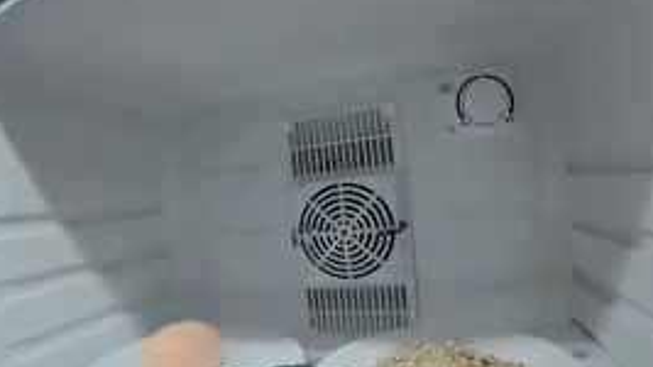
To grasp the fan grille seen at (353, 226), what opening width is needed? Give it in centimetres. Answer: about 8.0 cm
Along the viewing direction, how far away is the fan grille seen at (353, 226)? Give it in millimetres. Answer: about 302 mm
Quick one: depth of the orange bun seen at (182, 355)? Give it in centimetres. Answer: about 22.0 cm
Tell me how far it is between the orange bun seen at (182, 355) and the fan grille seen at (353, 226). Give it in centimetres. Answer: about 16.4 cm
